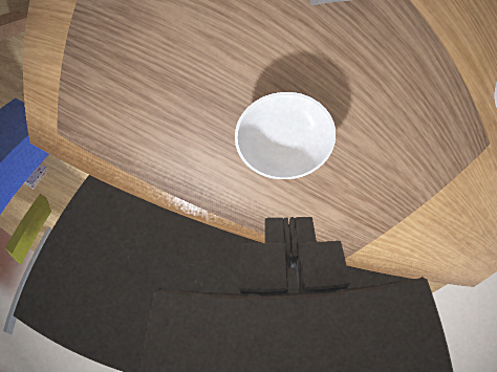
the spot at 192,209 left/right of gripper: Left
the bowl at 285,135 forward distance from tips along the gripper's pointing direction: 0.140 metres
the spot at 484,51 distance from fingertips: 0.321 metres
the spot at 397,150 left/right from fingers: Right 0.158 metres
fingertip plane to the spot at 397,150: 0.142 metres
